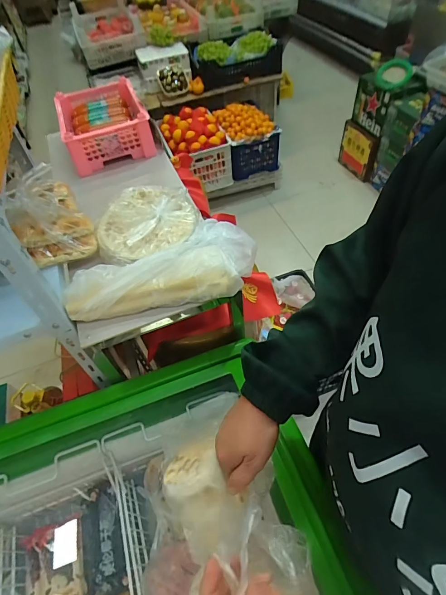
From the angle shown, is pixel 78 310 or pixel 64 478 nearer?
pixel 78 310

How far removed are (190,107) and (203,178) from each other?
393 mm

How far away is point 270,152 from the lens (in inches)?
79.06

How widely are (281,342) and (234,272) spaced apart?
0.230m

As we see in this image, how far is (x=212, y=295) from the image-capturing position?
2.019ft

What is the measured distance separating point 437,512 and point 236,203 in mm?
2101

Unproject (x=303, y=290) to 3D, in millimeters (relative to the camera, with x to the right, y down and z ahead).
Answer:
(343, -28, 1478)

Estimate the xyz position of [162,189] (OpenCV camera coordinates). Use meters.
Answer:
(-0.124, -0.222, 0.715)

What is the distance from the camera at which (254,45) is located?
2.283 meters

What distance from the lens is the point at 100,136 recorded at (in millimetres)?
805

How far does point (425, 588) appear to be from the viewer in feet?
0.665

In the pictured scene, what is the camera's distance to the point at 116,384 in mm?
701

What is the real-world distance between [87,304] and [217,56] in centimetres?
179.3

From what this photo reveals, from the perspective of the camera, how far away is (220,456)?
41.1cm

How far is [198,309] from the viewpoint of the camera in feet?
2.061

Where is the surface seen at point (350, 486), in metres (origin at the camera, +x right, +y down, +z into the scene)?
(0.093, 0.139, 0.256)

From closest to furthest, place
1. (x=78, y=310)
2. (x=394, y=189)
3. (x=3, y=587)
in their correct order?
(x=394, y=189), (x=78, y=310), (x=3, y=587)

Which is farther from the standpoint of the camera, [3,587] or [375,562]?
[3,587]

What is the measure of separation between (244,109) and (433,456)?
81.54 inches

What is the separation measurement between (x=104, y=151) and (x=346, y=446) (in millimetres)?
834

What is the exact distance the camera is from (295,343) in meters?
0.403

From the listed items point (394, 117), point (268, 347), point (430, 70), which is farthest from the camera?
point (394, 117)
